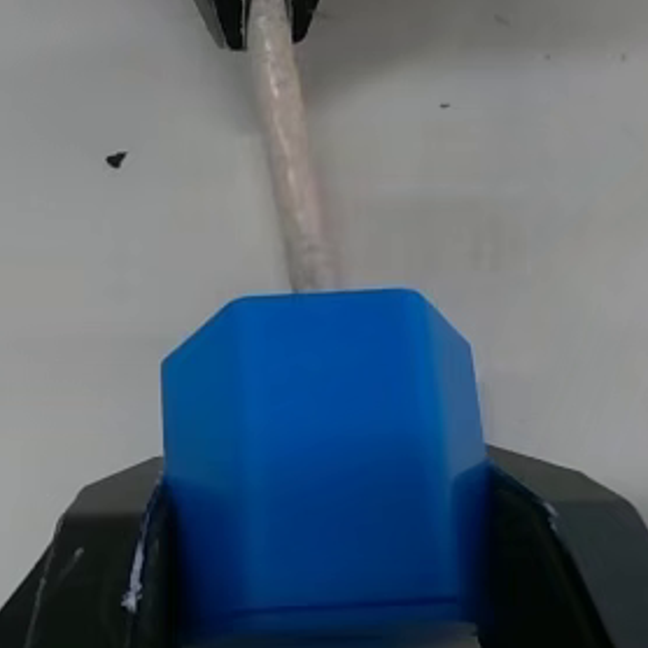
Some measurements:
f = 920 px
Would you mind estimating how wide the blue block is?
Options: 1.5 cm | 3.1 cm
3.1 cm
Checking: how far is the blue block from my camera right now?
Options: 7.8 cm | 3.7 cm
7.8 cm
